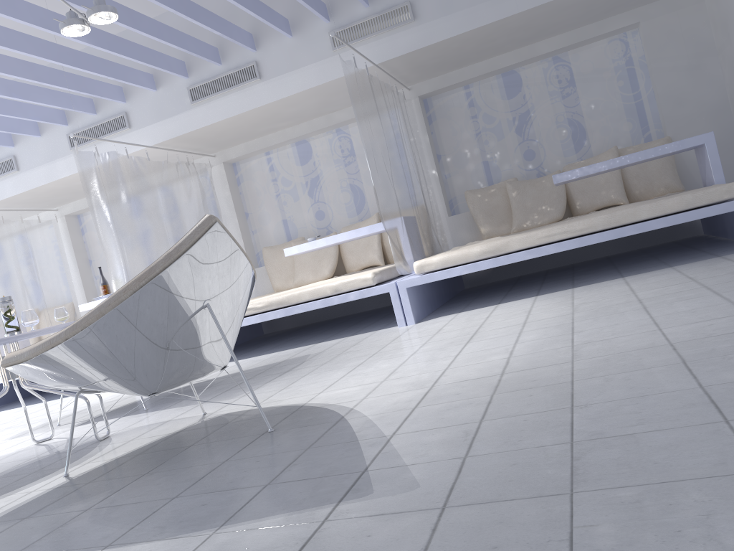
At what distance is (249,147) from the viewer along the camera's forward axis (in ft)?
21.8

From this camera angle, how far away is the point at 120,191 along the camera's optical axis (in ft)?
17.1

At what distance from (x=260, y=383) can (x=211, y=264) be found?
1.27 meters

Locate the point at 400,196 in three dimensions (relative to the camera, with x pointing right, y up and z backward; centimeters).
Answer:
(26, 60, -487)

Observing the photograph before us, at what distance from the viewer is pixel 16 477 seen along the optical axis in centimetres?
244

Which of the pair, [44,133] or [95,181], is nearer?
[95,181]

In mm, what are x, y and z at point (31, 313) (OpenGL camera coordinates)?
(-1391, -156, -2633)

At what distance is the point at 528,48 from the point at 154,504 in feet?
17.2

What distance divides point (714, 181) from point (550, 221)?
145 cm

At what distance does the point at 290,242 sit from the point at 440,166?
172cm

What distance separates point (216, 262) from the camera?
2.18 metres

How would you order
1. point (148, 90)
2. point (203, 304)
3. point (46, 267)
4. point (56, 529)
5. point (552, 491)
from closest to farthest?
1. point (552, 491)
2. point (56, 529)
3. point (203, 304)
4. point (148, 90)
5. point (46, 267)

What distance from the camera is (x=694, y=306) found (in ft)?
7.92

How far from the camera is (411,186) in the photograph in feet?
17.3

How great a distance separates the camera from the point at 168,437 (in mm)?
2475

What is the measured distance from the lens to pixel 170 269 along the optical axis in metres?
2.03

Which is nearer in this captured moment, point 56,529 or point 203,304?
point 56,529

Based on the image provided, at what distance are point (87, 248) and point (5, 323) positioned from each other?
16.9 ft

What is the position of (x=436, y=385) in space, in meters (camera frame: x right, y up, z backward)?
(0.24, -0.38, -2.19)

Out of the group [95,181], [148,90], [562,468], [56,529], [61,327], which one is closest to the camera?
[562,468]

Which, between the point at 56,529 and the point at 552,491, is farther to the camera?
the point at 56,529

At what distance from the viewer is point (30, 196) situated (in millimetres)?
6609

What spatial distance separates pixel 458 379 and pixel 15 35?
4005mm
